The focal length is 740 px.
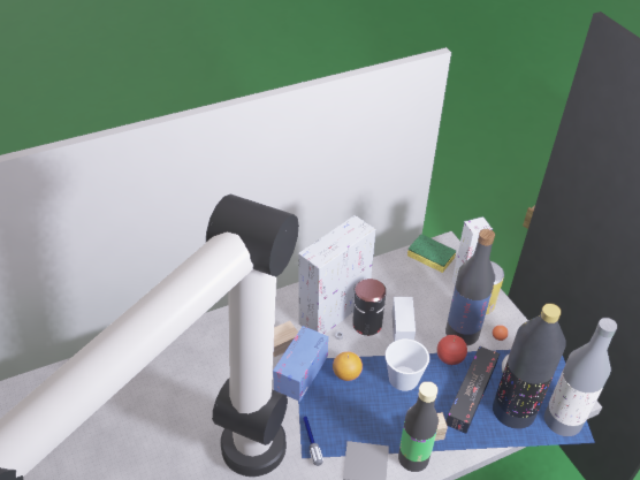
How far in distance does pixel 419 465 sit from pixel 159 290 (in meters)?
0.653

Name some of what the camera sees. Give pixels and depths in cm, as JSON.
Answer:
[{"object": "tile", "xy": [366, 463], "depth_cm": 138.4}, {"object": "block", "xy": [403, 319], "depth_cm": 157.7}, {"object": "bottle", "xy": [580, 382], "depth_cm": 132.0}]

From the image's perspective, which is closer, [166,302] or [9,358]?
[166,302]

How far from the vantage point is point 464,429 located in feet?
4.693

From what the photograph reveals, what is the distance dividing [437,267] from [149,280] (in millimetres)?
679

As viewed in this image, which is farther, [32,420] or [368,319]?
[368,319]

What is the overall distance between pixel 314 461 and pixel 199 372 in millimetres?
324

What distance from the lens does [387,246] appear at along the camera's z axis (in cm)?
201.1

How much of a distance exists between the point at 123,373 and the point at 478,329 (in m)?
0.860

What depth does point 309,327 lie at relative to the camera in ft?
5.259

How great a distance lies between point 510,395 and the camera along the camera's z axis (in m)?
1.391

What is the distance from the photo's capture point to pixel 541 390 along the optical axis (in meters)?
1.361

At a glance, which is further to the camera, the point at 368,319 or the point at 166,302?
the point at 368,319

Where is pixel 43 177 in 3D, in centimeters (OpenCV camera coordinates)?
(-52.6, -11.8, 140.9)

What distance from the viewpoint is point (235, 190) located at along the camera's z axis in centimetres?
164.0

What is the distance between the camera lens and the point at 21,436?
0.880 m

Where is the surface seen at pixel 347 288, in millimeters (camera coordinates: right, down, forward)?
(58, 104, 1575)

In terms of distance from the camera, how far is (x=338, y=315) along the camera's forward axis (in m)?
1.616
